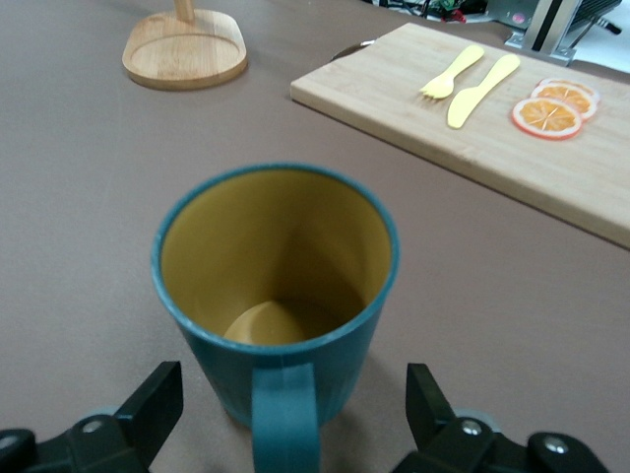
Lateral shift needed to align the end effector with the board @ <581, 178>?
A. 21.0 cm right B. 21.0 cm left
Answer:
A. 21.0 cm right
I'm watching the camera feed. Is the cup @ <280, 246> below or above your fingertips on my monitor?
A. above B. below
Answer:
A. above
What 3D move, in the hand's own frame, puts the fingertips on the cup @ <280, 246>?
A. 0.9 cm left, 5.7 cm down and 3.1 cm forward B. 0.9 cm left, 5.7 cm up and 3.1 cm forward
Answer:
B. 0.9 cm left, 5.7 cm up and 3.1 cm forward
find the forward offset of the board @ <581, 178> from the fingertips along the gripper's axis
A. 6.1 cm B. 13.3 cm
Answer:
B. 13.3 cm
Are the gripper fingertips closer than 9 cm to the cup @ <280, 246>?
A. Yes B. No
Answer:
A. Yes
